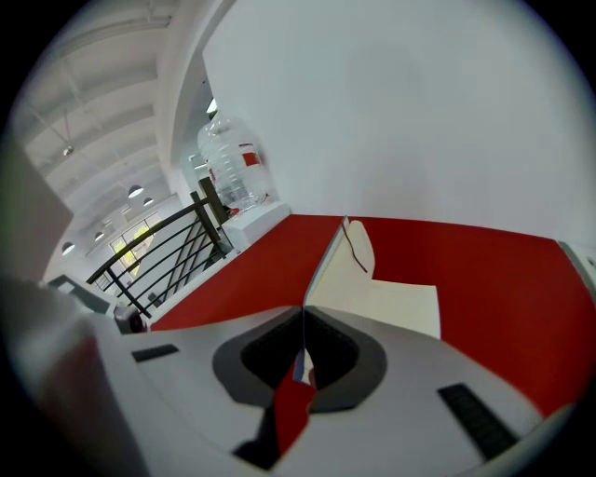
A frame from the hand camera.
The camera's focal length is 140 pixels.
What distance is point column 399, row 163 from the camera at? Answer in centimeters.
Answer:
Roughly 34.3 cm from the viewpoint.
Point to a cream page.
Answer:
column 395, row 303
